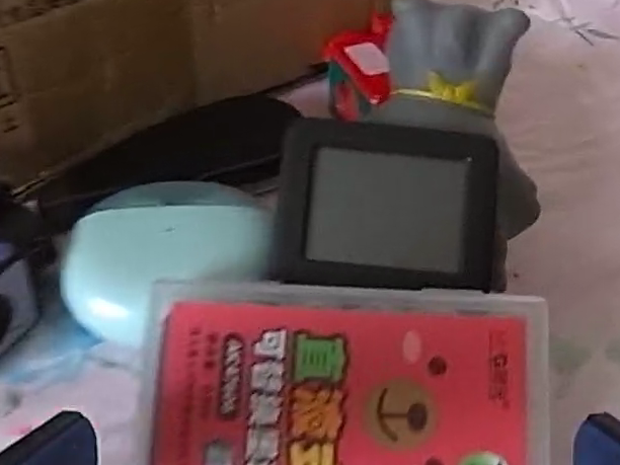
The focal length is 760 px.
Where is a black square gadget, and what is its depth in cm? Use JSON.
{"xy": [386, 211], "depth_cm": 17.8}
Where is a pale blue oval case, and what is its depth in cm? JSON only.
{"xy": [163, 251], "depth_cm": 18.3}
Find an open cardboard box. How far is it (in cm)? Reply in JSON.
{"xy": [102, 18], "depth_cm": 20.4}
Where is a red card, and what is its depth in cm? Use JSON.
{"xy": [351, 408], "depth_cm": 15.3}
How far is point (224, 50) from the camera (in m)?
0.238
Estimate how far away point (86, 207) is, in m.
0.211
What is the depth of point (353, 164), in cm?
18.0
